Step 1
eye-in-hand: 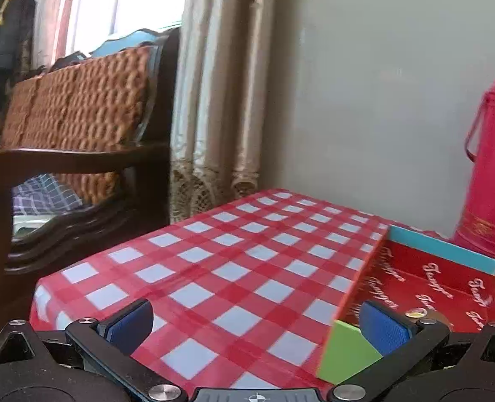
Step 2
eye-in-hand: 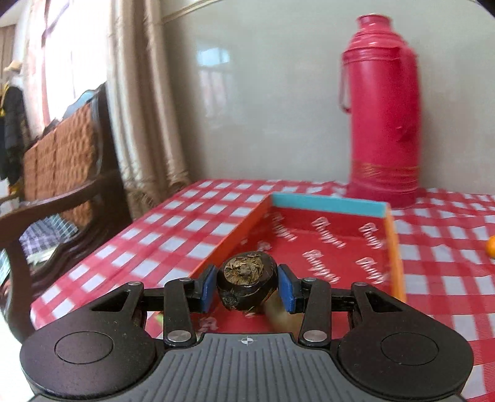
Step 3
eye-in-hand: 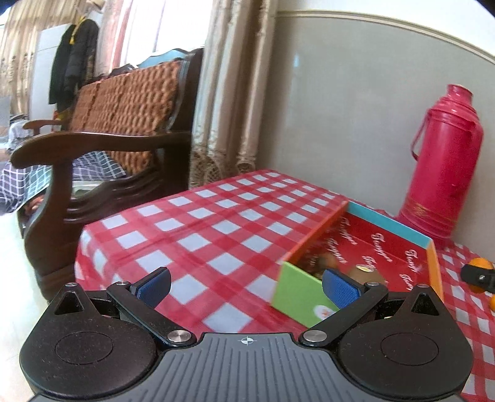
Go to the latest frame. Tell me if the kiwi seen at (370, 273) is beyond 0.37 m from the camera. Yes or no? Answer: no
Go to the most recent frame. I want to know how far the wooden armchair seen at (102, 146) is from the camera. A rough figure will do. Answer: 0.50 m
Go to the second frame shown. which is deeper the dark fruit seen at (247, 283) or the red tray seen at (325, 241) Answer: the red tray
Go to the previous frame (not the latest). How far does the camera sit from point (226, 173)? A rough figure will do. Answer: 0.66 m
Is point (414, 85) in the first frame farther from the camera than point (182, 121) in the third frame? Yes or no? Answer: no
